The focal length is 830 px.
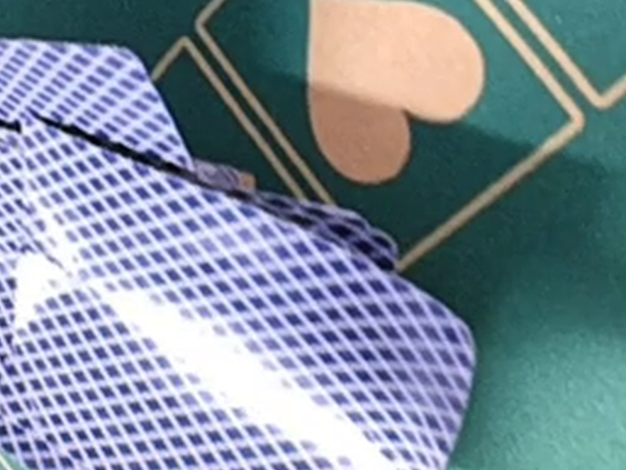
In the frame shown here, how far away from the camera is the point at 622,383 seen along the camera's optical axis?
12.0 cm

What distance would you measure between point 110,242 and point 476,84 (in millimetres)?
64

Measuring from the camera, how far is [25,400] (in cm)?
15.0

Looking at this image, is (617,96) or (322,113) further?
(322,113)

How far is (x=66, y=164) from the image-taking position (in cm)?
13.4

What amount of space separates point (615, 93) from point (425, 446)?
0.058 metres

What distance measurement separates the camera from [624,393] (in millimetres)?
120

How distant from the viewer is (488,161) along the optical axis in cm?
12.1

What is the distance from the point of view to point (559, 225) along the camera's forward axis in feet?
0.388

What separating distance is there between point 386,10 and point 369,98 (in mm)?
14

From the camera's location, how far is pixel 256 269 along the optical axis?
0.403 feet

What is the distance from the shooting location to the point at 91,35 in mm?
154

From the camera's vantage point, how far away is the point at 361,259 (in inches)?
4.67

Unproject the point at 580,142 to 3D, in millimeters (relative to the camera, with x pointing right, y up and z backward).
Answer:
(38, 13, -113)

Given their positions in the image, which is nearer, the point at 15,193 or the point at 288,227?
the point at 288,227

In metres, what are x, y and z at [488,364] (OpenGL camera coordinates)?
(0.028, -0.021, -0.131)

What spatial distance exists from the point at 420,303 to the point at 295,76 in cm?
4.3

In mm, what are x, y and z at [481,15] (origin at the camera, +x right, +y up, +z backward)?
(24, 32, -115)

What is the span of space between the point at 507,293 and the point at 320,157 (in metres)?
0.037
